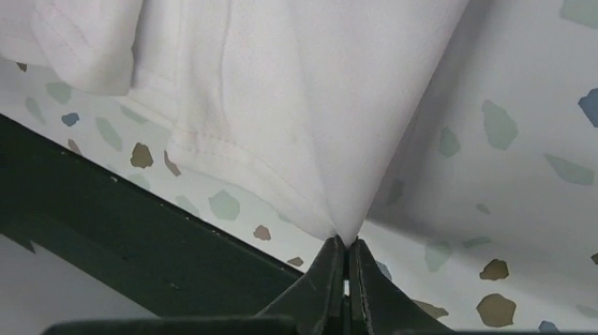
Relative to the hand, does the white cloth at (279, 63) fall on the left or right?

It's left for the white cloth at (279, 63).

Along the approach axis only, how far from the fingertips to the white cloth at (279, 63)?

Approximately 3.6 centimeters.

